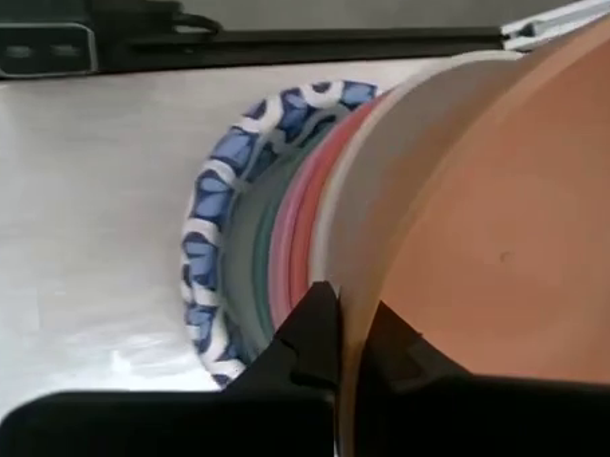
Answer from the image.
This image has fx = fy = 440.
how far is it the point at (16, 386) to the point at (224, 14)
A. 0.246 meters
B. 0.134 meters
A. 0.246 meters

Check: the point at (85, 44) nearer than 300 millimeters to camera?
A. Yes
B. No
A. Yes

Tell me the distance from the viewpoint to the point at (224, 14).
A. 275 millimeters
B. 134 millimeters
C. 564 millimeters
A. 275 millimeters

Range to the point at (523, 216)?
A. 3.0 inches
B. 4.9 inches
B. 4.9 inches

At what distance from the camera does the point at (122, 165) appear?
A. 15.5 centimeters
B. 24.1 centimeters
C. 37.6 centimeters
B. 24.1 centimeters

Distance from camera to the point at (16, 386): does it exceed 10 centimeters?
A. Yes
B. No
A. Yes

